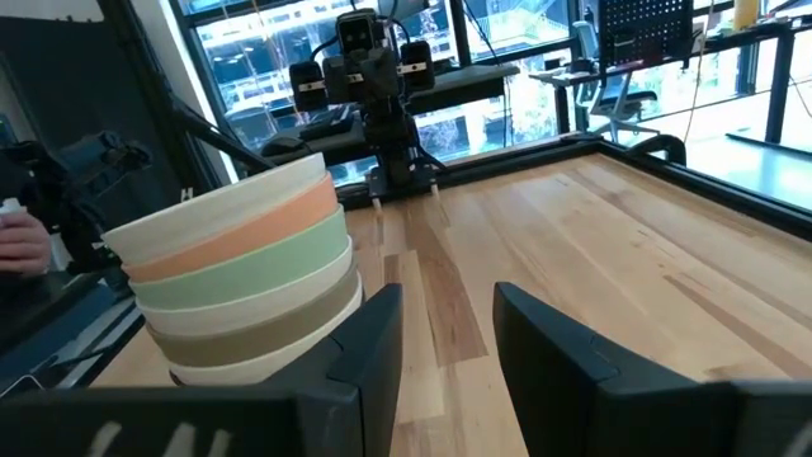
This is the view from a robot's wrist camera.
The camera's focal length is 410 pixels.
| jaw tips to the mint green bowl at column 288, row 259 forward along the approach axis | 5.1 inches |
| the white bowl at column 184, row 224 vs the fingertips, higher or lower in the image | higher |
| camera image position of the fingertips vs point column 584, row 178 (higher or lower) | lower |
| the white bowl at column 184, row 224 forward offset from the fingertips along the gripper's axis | 4.4 inches |
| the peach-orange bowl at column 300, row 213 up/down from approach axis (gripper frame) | down by 1.0 inches |
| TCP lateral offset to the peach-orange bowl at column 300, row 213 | left by 3.2 inches |
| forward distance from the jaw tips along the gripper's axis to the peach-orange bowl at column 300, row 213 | 5.6 inches |
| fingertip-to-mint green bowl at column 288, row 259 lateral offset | left by 3.4 inches |
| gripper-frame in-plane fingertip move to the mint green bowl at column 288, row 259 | left by 3.4 inches, down by 1.9 inches |
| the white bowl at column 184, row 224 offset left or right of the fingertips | left by 5.3 inches |
